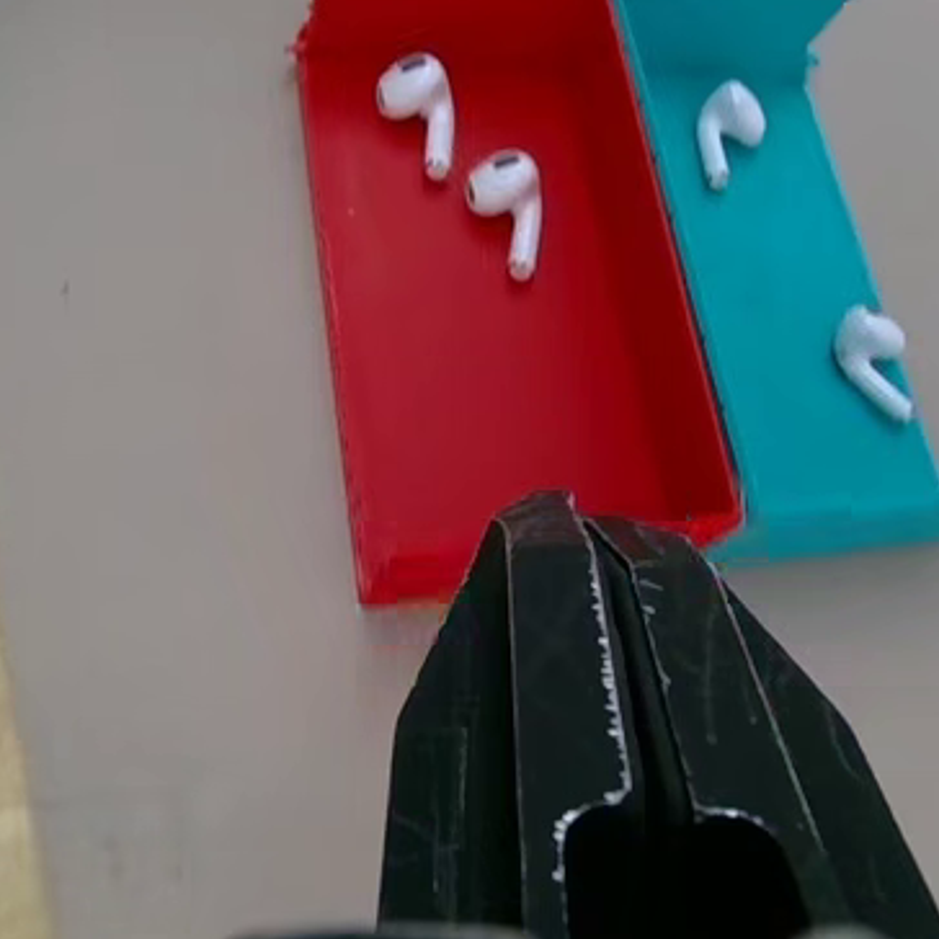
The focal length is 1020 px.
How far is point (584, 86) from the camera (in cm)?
26.0
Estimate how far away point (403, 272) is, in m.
0.237
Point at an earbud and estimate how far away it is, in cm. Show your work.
Pixel: (414, 91)
Opposite edges: (395, 65), (452, 145)
Apparent size = sqrt((452 - 395)^2 + (145 - 65)^2) = 98 px
True size ≈ 2.3 cm
Distance = focal length * true size / apparent size = 1020 * 2.3 / 98 = 23.9 cm
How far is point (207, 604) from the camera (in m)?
0.199
